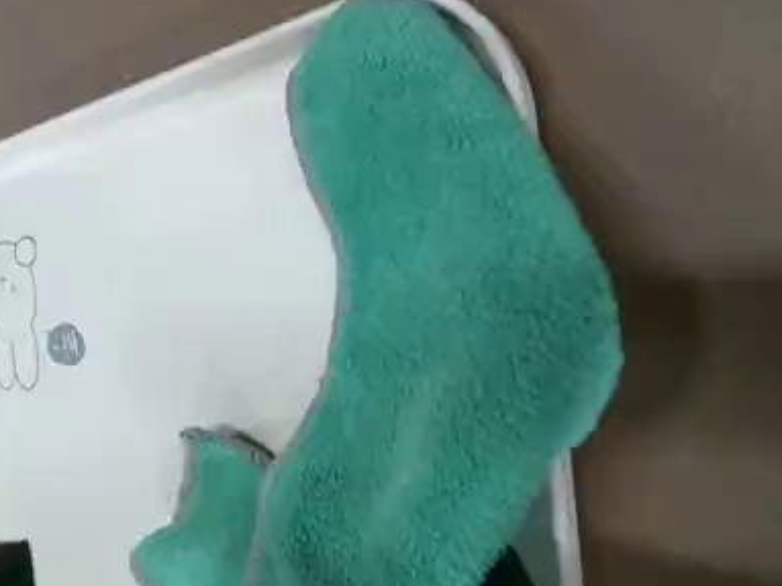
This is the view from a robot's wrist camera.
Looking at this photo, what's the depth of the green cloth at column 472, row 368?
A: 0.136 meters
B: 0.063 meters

A

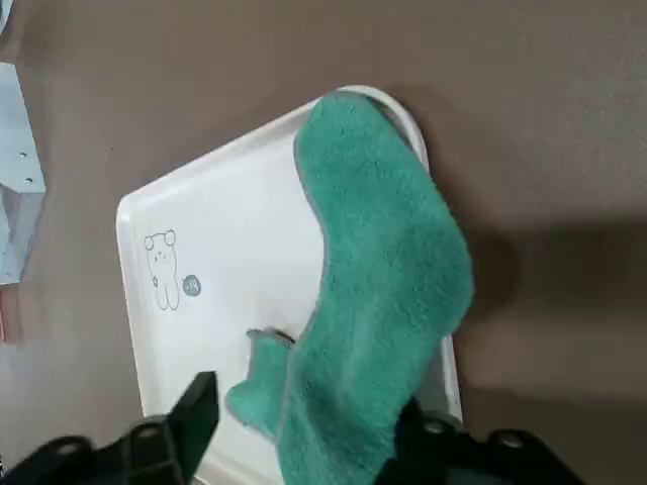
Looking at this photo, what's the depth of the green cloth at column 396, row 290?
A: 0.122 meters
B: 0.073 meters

A

